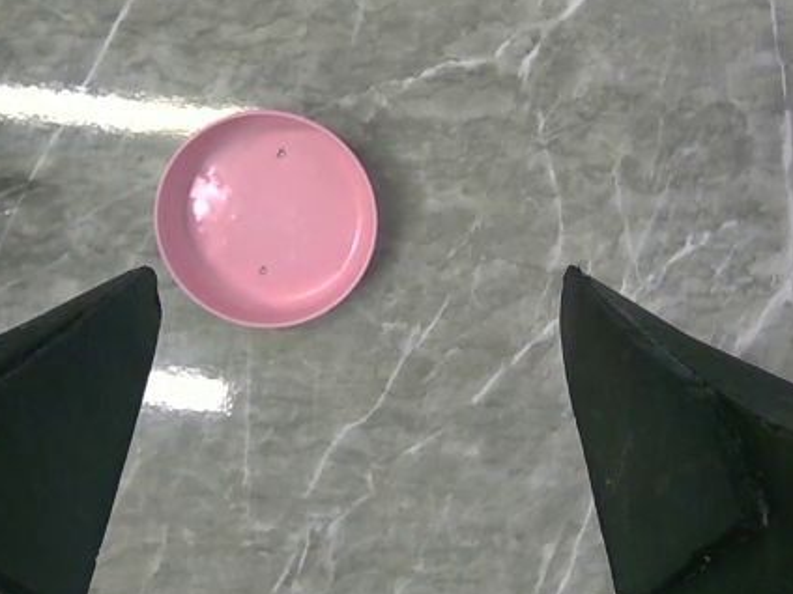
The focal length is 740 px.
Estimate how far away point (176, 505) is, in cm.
39.9
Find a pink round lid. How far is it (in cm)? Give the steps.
Location: (264, 204)
Edge pixels: (156, 218), (376, 218)
Apparent span = 376 - 156 = 220 px
Physical span ≈ 11.3 cm
Distance from the camera = focal length · physical span / apparent span = 740 · 11.3 / 220 = 38.0 cm
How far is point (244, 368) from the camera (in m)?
0.40
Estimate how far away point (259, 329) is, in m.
0.40
